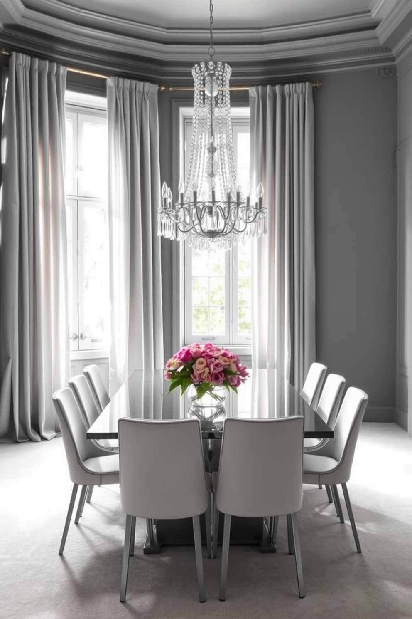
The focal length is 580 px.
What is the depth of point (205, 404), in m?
3.06
